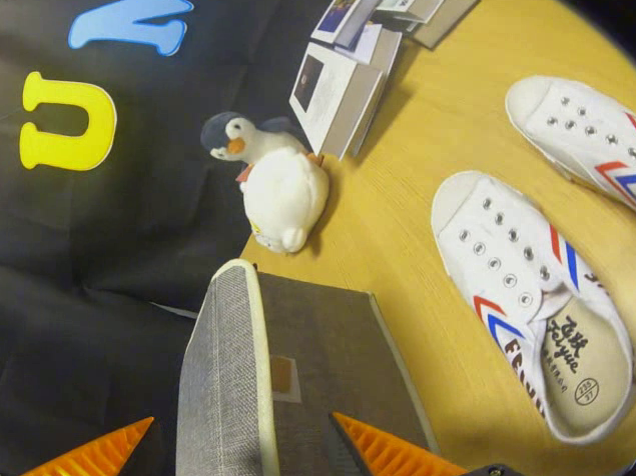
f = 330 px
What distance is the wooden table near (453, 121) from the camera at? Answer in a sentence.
The camera is 33.1 cm from the wooden table near (453, 121).

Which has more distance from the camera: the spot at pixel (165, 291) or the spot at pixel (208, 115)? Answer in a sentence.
The spot at pixel (165, 291) sits farther back.

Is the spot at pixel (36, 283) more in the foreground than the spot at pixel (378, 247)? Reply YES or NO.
NO

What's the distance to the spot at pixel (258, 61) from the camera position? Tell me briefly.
About 65.9 cm.

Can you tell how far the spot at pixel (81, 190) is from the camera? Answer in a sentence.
I'd estimate 75.0 cm.

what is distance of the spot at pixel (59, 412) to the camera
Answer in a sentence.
The spot at pixel (59, 412) sits about 56.7 cm away.

